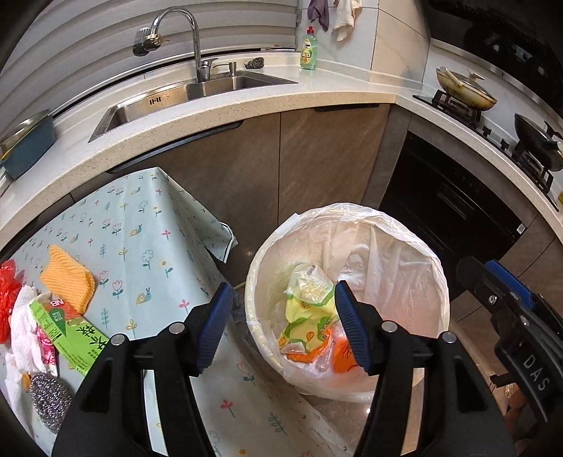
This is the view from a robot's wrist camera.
The Euclidean distance from the point at (343, 223) to the cloth-covered desk near (141, 246) measures 10.6 inches.
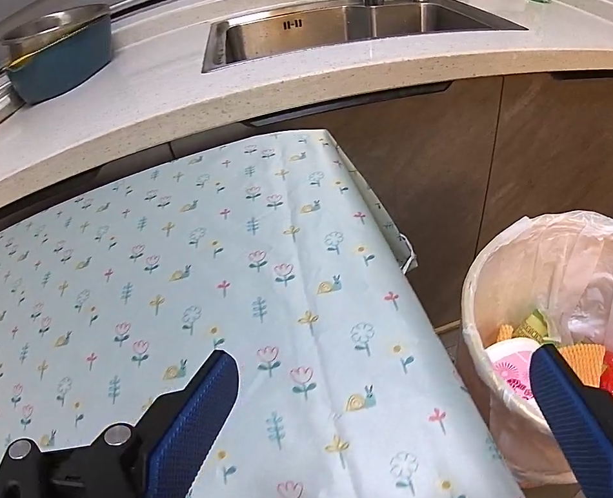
The Euclidean distance from the kitchen counter near (380, 71) to the pale floral cloth near (186, 284) measures 13.9 inches.
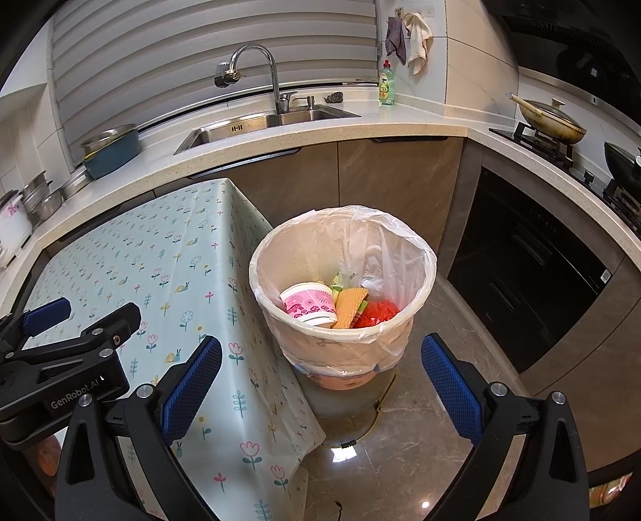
The Euclidean distance from the crumpled red wrapper near (377, 313) to the bin near (341, 341) measures 6.1 inches.
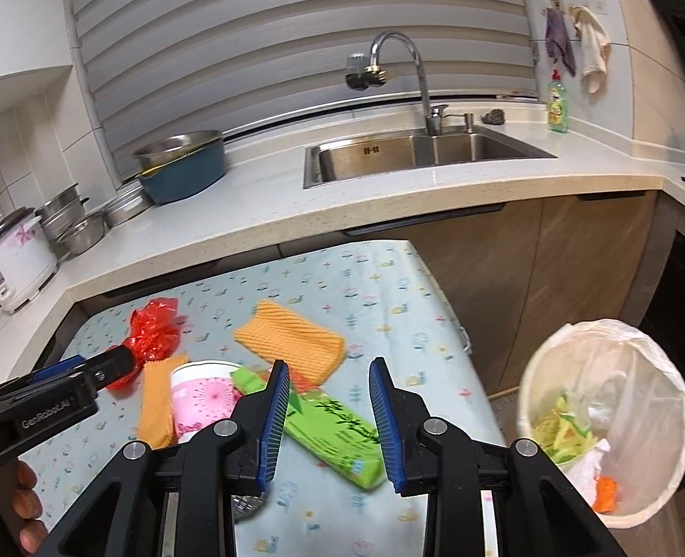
The Euclidean distance from the flowered table near (376, 277) to the point at (138, 455) measures 14.3 inches.
